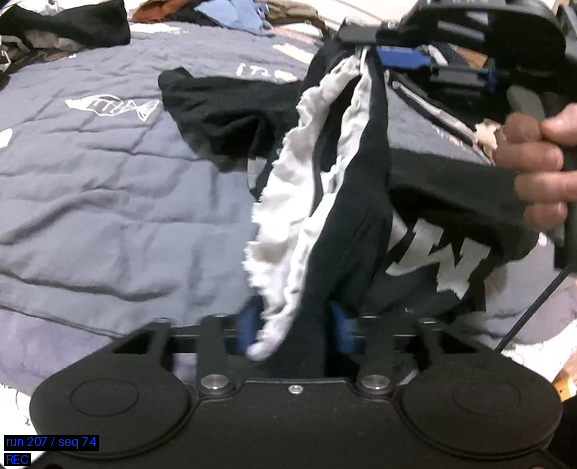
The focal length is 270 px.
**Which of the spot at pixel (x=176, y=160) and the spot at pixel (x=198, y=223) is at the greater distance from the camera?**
spot at pixel (x=176, y=160)

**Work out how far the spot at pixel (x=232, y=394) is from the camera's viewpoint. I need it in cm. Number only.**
6

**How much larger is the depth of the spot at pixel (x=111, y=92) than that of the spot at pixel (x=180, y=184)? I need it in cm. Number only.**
6

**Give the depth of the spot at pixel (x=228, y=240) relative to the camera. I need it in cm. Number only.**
20

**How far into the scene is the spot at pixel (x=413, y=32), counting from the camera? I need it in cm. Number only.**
12

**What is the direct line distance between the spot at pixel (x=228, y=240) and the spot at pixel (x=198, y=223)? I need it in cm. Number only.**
3

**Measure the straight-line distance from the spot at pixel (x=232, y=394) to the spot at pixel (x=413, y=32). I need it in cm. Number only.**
20

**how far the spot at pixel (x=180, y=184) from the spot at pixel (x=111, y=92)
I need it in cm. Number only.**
22

